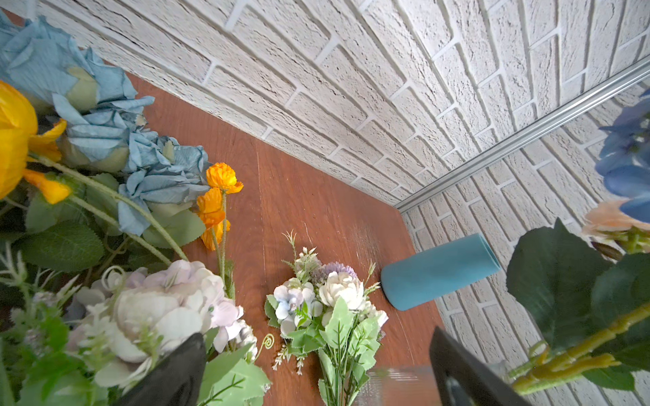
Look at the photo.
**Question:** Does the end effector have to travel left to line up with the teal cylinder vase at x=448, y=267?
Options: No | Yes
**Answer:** No

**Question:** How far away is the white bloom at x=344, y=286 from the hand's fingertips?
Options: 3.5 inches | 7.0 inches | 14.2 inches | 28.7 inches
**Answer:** 7.0 inches

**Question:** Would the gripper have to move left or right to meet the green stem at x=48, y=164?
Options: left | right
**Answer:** left

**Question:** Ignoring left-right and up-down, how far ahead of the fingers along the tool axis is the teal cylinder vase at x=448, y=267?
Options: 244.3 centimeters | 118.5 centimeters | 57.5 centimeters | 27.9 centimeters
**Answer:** 27.9 centimeters

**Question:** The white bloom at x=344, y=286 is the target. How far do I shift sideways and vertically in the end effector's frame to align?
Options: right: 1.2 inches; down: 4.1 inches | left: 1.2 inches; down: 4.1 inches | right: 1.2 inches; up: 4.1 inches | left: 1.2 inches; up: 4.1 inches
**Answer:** right: 1.2 inches; down: 4.1 inches

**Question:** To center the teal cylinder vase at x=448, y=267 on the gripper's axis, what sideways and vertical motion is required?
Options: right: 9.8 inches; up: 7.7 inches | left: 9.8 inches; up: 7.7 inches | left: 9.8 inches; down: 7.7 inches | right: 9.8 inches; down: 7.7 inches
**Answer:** right: 9.8 inches; down: 7.7 inches

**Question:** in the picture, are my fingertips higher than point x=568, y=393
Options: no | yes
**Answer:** yes

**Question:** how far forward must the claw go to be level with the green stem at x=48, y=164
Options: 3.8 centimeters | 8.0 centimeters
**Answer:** 8.0 centimeters

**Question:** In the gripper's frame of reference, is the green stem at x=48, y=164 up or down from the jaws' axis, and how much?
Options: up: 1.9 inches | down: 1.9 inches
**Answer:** up: 1.9 inches

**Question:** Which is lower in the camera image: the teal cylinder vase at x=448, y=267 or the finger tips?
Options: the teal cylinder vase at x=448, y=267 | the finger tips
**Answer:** the finger tips

